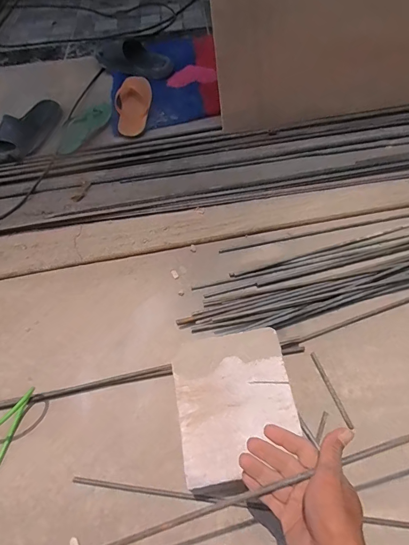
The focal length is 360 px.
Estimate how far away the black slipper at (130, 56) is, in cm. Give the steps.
Edge pixels: (96, 54), (173, 67)
Real span parallel to the image plane ≈ 24.5 cm
Span in the image = √((173 - 96)² + (67 - 54)²) = 78 px
Depth = focal length × real span / span in the image = 360 × 24.5 / 78 = 113.1 cm
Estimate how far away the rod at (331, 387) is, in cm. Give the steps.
Edge pixels: (311, 352), (352, 429)
Real span parallel to the image plane ≈ 14.2 cm
Span in the image = √((352 - 311)² + (429 - 352)²) = 87 px
Depth = focal length × real span / span in the image = 360 × 14.2 / 87 = 58.8 cm
